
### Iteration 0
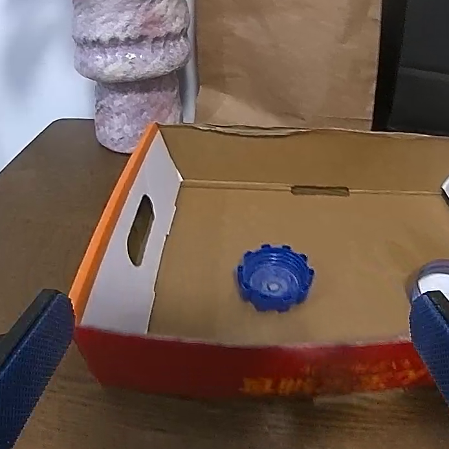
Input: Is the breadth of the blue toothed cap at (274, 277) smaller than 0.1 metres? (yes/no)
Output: Yes

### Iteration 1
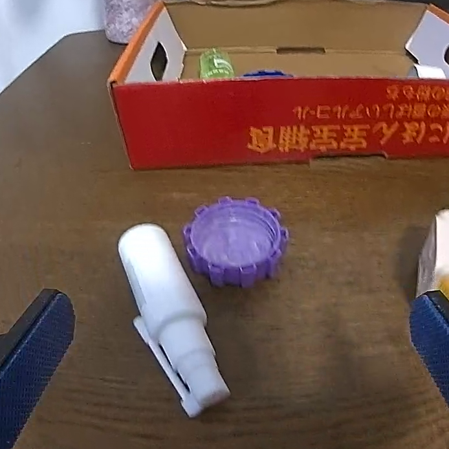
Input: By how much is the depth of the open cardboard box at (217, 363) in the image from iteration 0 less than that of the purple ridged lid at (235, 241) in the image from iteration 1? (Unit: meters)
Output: 0.028 metres
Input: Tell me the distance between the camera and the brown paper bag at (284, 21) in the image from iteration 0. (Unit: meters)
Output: 0.392 metres
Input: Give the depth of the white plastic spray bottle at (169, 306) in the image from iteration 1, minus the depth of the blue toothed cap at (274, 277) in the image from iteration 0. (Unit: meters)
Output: -0.109 metres
